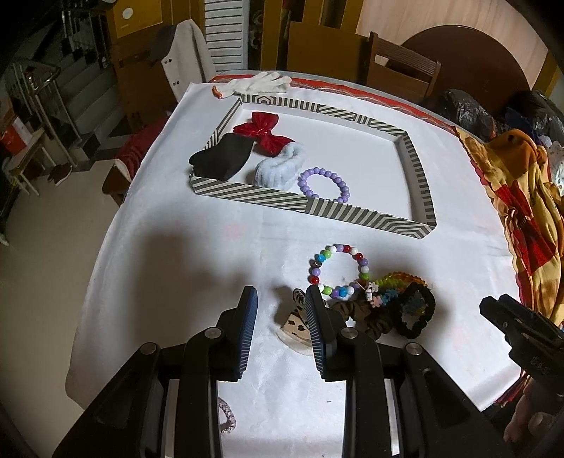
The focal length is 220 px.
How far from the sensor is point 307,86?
1.487 feet

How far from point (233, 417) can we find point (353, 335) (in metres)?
0.18

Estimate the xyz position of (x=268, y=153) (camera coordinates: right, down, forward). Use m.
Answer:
(-0.021, -0.127, 0.312)

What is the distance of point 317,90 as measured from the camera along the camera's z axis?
44.6 cm

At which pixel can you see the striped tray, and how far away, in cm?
(411, 224), 24.2 cm

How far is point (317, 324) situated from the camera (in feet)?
0.28

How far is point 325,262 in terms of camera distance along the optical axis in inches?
9.58

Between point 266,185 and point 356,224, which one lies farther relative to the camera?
point 356,224

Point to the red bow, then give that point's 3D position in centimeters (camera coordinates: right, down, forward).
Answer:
(262, 133), at (-3.2, -15.9, 30.6)

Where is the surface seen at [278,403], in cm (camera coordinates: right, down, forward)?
(-0.4, 16.7, 17.0)

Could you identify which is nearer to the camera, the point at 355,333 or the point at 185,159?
the point at 355,333

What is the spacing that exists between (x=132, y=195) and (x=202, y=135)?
0.16m

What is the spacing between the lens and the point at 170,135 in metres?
0.33

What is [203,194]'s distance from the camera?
0.27 meters

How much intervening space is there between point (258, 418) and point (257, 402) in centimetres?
2.0

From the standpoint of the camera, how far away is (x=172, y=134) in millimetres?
332

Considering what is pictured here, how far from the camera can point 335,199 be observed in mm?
282

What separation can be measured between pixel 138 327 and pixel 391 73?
116.1cm

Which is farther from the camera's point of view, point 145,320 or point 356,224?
point 356,224
